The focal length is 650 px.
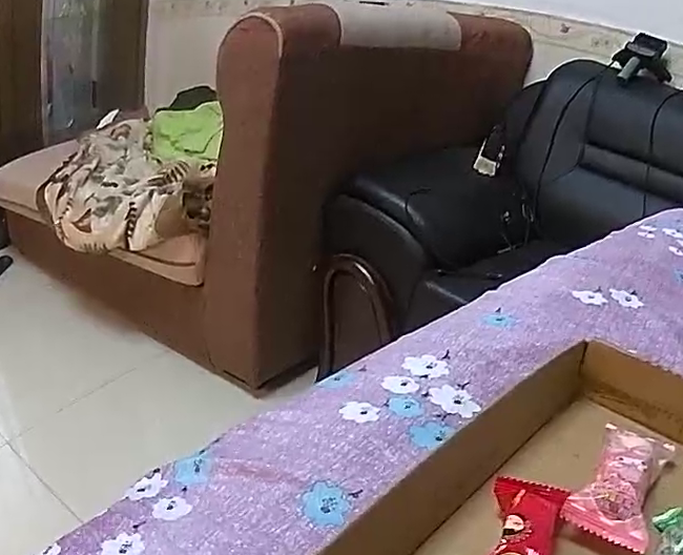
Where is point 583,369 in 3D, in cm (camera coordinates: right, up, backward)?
(14.0, -5.1, -35.4)

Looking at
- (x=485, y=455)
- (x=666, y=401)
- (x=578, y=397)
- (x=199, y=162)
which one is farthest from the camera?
(x=199, y=162)

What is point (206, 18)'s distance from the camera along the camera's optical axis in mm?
2876

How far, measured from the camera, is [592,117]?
1.602 meters

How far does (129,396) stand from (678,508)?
157.9 cm

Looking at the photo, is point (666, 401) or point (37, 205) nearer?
point (666, 401)

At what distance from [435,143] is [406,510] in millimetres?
1545

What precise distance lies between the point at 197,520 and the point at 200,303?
1407mm

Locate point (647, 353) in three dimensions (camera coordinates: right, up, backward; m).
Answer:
(0.209, -0.047, -0.407)

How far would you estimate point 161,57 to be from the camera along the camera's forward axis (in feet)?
10.328

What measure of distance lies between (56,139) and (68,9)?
2.093 feet

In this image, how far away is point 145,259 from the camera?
1.688 meters

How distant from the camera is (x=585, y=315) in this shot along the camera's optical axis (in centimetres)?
44.2

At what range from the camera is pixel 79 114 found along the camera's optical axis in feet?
9.953

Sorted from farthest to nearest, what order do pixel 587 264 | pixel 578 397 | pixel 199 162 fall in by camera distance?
pixel 199 162 > pixel 587 264 > pixel 578 397

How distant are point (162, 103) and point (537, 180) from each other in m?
2.238

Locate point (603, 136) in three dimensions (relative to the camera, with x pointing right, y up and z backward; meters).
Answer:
(0.652, 0.399, -1.582)

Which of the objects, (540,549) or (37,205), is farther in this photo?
(37,205)

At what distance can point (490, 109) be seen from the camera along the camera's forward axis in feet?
5.967

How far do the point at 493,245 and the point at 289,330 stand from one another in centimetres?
52.8

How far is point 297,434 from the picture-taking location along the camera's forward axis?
310mm

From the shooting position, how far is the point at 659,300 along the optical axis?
1.573 ft

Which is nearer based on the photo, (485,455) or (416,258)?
(485,455)
